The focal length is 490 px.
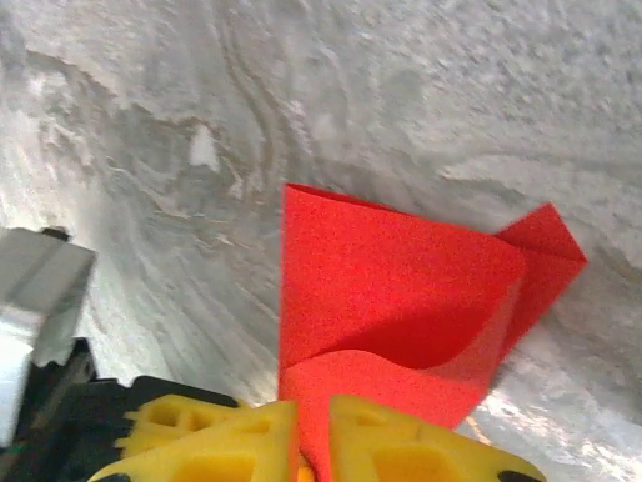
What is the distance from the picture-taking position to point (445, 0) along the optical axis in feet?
0.378

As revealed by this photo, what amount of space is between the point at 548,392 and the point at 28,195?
410 millimetres

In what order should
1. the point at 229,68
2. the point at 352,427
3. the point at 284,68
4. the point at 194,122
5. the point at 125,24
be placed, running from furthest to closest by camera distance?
the point at 125,24 → the point at 194,122 → the point at 229,68 → the point at 284,68 → the point at 352,427

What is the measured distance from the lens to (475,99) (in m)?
0.113

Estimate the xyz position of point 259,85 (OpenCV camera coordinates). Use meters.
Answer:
(-0.021, -0.054, 0.167)

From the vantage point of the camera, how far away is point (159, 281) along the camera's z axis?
0.782ft

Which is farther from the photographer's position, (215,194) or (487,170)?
(215,194)

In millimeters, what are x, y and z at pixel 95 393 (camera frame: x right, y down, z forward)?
(-77, 52, 165)

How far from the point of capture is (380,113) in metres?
0.132

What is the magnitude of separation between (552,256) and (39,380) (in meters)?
0.165

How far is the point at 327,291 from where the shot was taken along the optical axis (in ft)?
0.485

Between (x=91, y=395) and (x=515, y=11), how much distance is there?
6.61 inches

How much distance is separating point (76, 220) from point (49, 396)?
17.7 centimetres

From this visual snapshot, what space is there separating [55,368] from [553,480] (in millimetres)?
163

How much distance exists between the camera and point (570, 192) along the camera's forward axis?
0.101 metres

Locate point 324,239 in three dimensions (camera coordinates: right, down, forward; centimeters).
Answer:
(0.1, -0.1, 14.6)

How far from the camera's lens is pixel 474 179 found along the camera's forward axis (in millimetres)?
116

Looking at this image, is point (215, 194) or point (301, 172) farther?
point (215, 194)

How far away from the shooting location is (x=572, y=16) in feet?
0.317

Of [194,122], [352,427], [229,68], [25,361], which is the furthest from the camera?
[194,122]

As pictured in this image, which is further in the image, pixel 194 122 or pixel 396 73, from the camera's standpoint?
pixel 194 122

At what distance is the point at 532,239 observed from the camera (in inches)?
4.22

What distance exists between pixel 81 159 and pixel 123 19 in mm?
97
